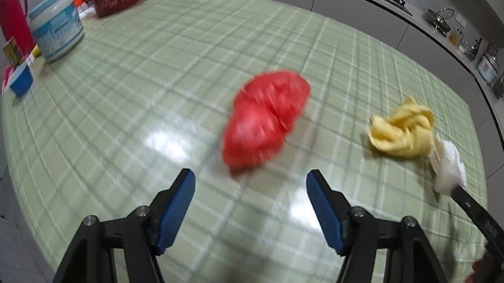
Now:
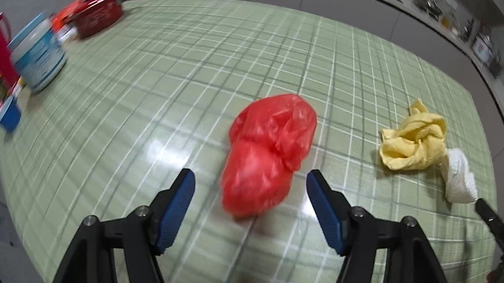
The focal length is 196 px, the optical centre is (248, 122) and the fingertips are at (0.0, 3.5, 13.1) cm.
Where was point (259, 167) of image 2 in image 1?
[258, 122]
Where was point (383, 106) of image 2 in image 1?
[376, 99]
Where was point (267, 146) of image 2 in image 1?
[266, 106]
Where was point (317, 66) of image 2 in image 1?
[318, 58]
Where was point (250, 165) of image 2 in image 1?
[250, 120]
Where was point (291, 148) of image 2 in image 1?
[286, 111]
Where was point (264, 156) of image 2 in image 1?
[263, 113]
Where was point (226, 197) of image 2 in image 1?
[228, 147]
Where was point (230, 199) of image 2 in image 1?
[231, 148]
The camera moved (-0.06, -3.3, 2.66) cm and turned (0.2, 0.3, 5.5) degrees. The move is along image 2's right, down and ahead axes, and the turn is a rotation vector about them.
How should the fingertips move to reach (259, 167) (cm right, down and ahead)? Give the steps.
Match in image 1: (258, 122)
Lens distortion: small
Without the rotation = (258, 122) rotated by (-0.2, -0.3, -5.5) degrees = (257, 122)
Parallax in y = 122 - 167 = -45 px
Pixels from centre = 122 - 122 = 0 px
Depth = (focal length * move down - pixels from centre * move ahead) / parallax = (196 * (-3.3) - 0 * 2.66) / (-45) = (-646.8 - 0) / (-45) = -646.8 / (-45) = 14.4 cm
Right of the camera = (x - centre x) * depth / focal length = (259 - 248) * 14.4 / 196 = 0.8 cm
Down from the camera = (y - centre y) * depth / focal length = (167 - 122) * 14.4 / 196 = 3.3 cm
Offset = (right, down, depth) - fingertips = (0.8, 3.3, 14.4) - (0.0, 3.5, 13.1) = (0.8, -0.2, 1.3) cm
Between the fingers? maybe
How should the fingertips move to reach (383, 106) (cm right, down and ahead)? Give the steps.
Match in image 1: (376, 99)
Lens distortion: too large to triangulate
Depth by eye ~ 24.0 cm
Right of the camera ~ 20.1 cm
Down from the camera ~ -2.3 cm
Offset = (right, down, depth) - fingertips = (20.1, -2.3, 24.0) - (0.0, 3.5, 13.1) = (20.1, -5.8, 10.9) cm
Between the fingers? no
